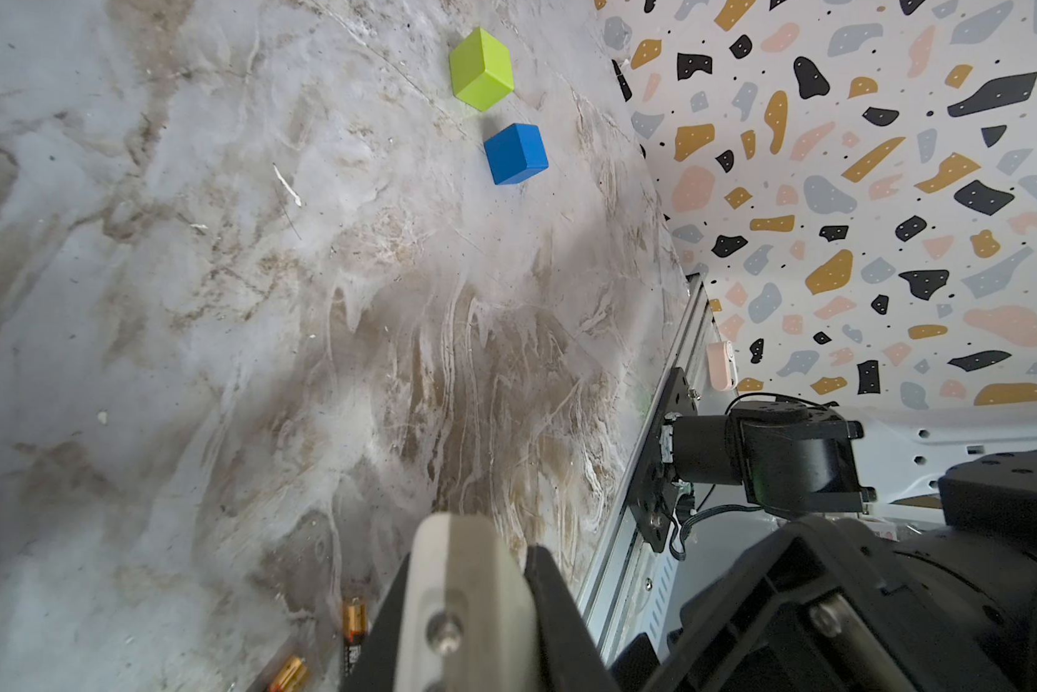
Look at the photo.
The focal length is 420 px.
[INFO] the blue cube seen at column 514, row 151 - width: 1.6in
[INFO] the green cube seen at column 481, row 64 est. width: 1.8in
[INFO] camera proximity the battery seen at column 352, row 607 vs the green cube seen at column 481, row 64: The battery
